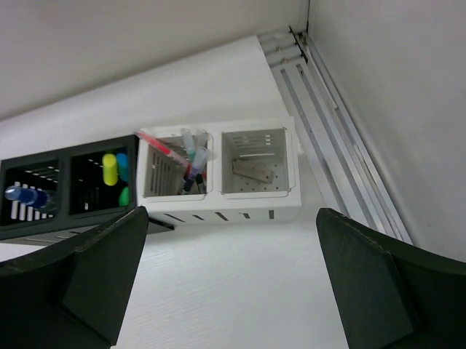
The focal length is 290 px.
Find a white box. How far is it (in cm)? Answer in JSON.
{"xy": [235, 199], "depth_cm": 31.3}
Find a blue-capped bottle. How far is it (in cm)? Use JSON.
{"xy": [41, 200], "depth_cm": 35.0}
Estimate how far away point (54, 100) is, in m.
0.55
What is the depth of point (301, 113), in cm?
49.2
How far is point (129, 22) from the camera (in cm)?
44.7
